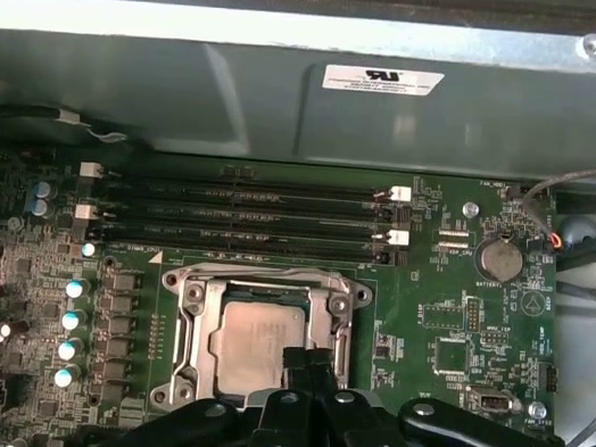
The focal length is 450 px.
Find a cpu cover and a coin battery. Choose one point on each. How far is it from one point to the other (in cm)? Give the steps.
Cpu cover: at (192, 330), depth ~ 21.5 cm
Coin battery: at (499, 256), depth ~ 21.8 cm
Offset in the image plane ~ 15.2 cm
Depth offset = 21.8 - 21.5 = 0.3 cm
Straight-line distance = sqrt(offset in the image plane**2 + depth offset**2) = sqrt(15.2**2 + 0.3**2) = 15.2 cm
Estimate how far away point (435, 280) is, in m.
0.222
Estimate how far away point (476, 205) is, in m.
0.225
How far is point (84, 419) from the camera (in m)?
0.214
